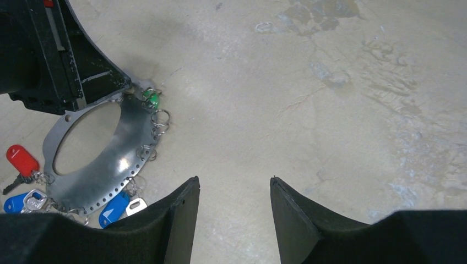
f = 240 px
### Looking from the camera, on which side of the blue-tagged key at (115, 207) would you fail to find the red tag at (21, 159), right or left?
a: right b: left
a

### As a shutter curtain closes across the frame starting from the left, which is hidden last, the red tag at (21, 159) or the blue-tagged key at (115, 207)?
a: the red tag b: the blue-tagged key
b

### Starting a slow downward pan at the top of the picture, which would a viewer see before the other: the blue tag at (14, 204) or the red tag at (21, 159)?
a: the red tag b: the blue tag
a

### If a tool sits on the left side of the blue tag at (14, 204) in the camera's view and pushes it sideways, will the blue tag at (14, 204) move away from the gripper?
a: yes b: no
b

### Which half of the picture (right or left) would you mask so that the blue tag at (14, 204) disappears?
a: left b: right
a

